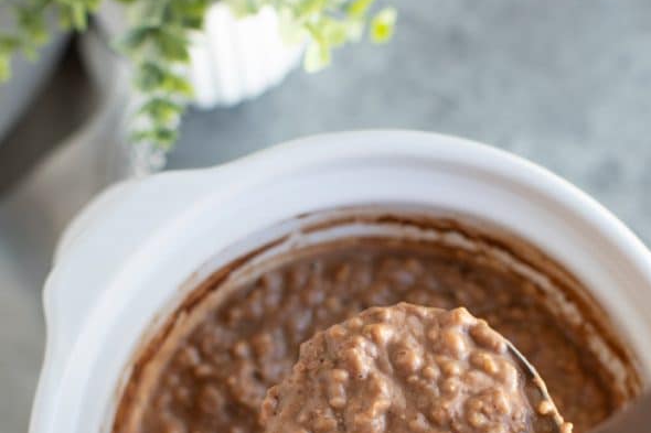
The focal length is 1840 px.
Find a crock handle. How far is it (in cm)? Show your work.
Position in the image: (108, 242)
Edges: (45, 317), (177, 171)
Size in the image = √((177 − 45)² + (317 − 171)²) = 197 px
Real size ≈ 6.1 cm
Distance = focal length × real size / size in the image = 1840 × 6.1 / 197 = 57.0 cm
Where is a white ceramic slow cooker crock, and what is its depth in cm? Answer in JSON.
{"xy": [247, 210], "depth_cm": 59.3}
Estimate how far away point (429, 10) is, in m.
0.751
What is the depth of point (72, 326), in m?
0.569
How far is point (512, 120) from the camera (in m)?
0.745
